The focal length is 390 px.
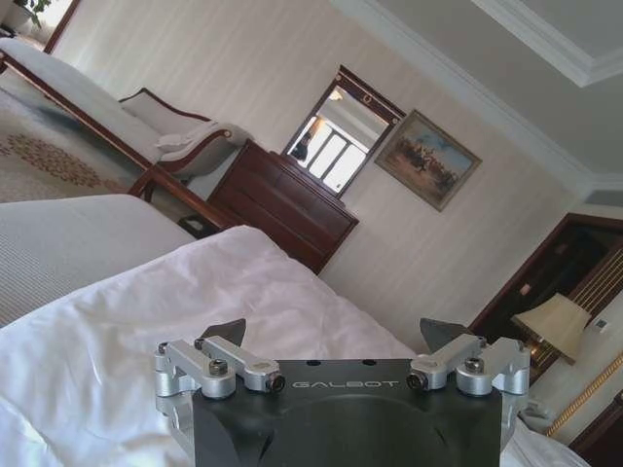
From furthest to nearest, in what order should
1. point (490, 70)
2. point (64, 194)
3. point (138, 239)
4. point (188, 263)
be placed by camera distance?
point (490, 70) > point (64, 194) > point (138, 239) > point (188, 263)

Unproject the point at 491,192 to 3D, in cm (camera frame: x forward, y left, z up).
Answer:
(364.7, -169.6, 44.0)

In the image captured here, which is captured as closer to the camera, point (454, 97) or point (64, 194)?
point (64, 194)

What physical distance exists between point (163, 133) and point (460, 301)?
329.5 cm

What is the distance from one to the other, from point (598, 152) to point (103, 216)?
143.64 inches

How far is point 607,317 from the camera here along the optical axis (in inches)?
97.19

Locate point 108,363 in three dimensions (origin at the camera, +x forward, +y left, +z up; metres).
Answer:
(0.525, 0.282, -0.173)

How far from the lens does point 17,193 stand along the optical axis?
1.967m

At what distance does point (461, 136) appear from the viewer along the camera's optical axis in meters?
3.585

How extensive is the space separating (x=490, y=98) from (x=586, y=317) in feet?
6.860

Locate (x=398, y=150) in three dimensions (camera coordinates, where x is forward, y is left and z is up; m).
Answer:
(3.623, -0.807, 0.831)

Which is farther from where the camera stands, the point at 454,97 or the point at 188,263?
the point at 454,97

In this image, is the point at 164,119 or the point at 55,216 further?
the point at 164,119

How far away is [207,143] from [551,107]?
8.939 ft

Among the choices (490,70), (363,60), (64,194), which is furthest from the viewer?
(363,60)

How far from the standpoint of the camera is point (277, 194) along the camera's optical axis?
10.748 ft

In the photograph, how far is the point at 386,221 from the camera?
373.7 centimetres

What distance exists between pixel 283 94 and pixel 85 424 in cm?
353.1

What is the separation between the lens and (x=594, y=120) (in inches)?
110.23

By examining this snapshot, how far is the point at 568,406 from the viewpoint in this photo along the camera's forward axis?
2.290m

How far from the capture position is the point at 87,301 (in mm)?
600

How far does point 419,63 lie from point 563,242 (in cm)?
211.6

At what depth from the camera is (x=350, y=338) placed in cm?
136.1
